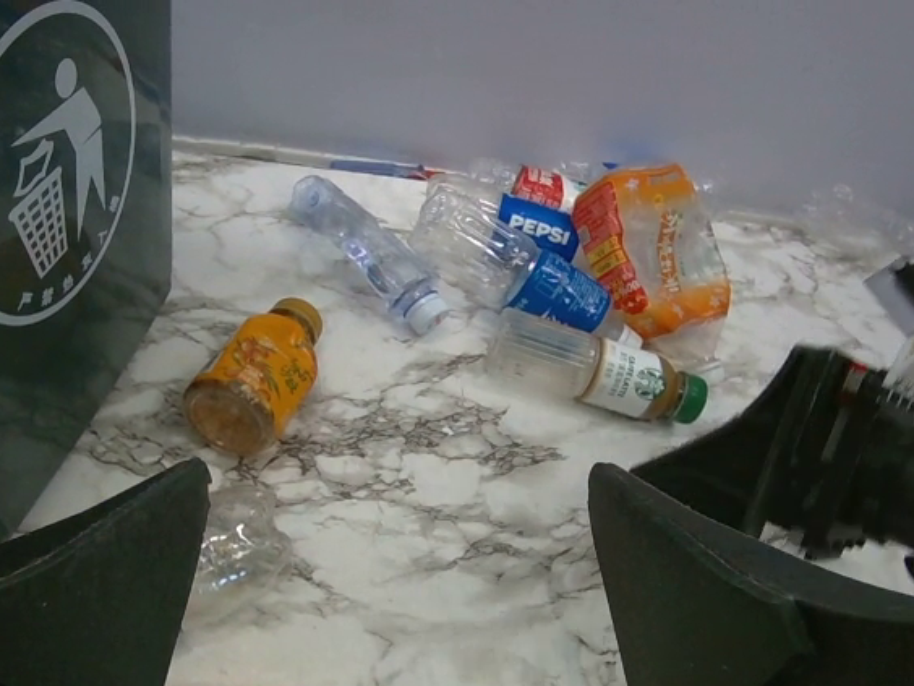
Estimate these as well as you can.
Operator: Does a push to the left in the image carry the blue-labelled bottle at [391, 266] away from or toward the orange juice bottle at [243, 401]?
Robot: Toward
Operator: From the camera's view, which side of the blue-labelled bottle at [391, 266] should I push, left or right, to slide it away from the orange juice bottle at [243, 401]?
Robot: Left
